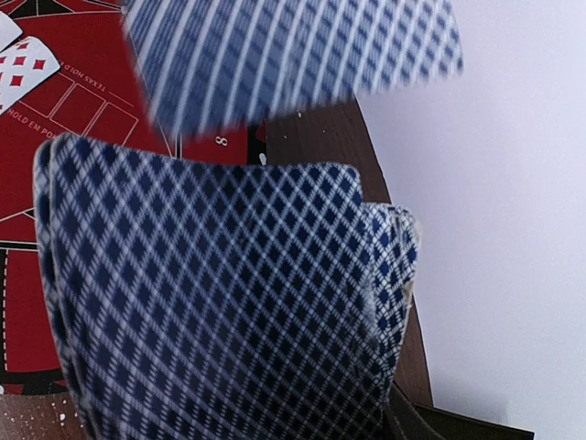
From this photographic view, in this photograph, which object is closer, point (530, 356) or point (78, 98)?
point (78, 98)

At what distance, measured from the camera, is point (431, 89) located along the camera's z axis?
45.7 cm

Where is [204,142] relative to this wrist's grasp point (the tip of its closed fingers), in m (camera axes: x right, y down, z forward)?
(-0.096, -0.130, 0.207)

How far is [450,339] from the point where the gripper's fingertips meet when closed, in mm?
483

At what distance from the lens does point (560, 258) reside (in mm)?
337

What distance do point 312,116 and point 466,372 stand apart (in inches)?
19.68

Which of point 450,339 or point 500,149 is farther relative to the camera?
point 450,339

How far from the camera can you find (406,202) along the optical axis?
1.674 ft

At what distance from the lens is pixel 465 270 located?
446 mm

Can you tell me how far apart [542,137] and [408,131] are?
22.6 centimetres

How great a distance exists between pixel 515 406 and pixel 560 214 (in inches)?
13.06

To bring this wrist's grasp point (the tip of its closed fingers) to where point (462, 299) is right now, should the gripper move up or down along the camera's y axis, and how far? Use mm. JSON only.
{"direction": "down", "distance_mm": 80}

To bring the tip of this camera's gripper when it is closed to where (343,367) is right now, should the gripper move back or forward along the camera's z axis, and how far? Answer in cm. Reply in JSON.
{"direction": "back", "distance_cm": 3.4}

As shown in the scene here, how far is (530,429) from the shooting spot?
0.346m

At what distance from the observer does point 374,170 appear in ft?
1.689

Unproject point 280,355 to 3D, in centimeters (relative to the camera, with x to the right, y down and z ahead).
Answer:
(-0.3, 2.5, 5.3)

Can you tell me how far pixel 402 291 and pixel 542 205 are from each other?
0.445 m

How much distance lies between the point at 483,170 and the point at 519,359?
31.4 cm

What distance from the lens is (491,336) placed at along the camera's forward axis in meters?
0.415

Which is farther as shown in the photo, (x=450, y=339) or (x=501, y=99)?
(x=450, y=339)

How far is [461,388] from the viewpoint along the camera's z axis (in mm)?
449

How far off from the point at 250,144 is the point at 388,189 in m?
0.288

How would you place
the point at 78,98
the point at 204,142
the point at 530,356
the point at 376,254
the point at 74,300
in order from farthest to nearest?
the point at 530,356 → the point at 204,142 → the point at 78,98 → the point at 376,254 → the point at 74,300

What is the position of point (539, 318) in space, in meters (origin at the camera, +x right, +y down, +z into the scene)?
(0.371, 0.155, 0.359)

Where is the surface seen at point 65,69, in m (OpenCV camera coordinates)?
(-0.214, -0.136, 0.208)

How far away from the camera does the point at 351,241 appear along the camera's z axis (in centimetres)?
5.8

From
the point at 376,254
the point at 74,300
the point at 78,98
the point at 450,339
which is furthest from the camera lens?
the point at 450,339
